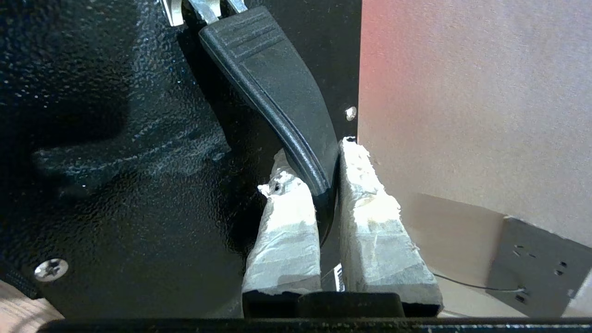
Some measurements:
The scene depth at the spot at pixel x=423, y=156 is 0.43 m.
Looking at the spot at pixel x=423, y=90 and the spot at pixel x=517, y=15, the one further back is the spot at pixel x=423, y=90.
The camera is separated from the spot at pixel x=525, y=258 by 0.40 m.
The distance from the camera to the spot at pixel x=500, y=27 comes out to 0.28 m.
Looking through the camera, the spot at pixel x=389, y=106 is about 0.42 m away.
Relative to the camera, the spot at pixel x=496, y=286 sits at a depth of 0.46 m.
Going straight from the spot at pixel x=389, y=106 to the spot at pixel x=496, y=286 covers 0.33 m.
